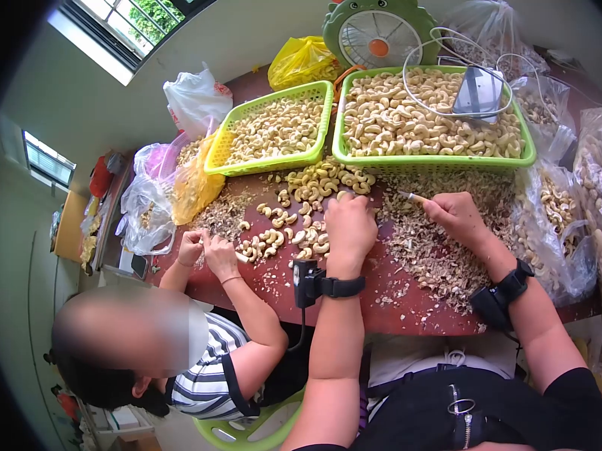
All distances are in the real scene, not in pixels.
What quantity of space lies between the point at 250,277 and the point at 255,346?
0.485 feet

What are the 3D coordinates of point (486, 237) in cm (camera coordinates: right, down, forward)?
(24.9, 1.3, 24.0)

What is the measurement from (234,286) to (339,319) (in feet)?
0.66

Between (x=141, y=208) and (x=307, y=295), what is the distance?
0.74m

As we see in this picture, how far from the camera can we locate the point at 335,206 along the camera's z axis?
344mm

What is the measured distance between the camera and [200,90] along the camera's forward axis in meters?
0.70

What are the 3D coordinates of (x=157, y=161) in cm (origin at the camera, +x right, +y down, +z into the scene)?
(-58.7, -25.8, 77.9)

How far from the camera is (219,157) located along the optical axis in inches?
22.97

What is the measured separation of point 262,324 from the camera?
0.38 metres

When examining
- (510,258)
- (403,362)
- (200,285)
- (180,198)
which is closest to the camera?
(510,258)

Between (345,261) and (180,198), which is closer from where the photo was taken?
(345,261)

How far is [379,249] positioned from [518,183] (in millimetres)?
277

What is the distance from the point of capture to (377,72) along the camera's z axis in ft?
1.33

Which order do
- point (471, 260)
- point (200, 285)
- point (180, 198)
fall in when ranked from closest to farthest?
point (471, 260), point (200, 285), point (180, 198)

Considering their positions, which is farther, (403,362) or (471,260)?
(403,362)

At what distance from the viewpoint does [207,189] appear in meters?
0.59

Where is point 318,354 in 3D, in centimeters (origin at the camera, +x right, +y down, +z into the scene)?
(2.0, 18.5, 29.6)

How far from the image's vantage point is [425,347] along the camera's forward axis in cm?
37.4

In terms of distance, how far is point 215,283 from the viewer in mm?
500

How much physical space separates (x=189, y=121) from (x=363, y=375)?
979 mm

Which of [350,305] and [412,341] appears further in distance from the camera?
[412,341]

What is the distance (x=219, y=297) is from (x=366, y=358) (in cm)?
36.1

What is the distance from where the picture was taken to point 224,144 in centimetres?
60.0
